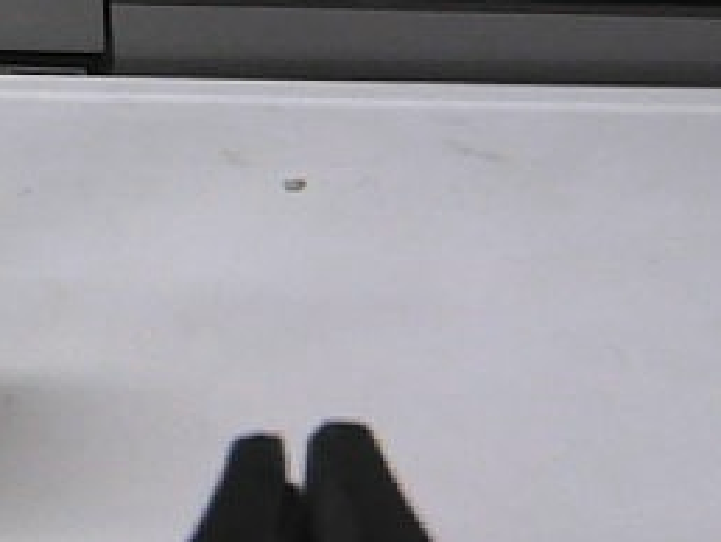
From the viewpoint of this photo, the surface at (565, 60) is 0.598 m away.
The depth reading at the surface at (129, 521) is 0.363 m.
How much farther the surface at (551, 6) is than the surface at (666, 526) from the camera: 0.219 m.
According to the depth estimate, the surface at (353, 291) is 0.456 m from the camera.
